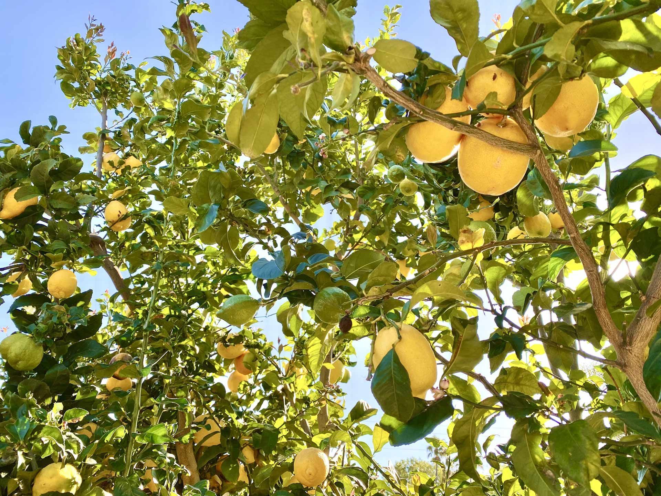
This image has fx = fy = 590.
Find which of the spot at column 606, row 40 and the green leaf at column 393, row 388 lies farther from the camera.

green leaf at column 393, row 388

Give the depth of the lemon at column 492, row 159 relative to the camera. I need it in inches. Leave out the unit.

25.0

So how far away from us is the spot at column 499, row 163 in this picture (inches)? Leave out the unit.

25.1

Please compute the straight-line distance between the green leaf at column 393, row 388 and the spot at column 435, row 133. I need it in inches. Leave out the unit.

10.8

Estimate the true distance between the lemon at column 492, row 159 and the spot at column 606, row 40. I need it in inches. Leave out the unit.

6.3

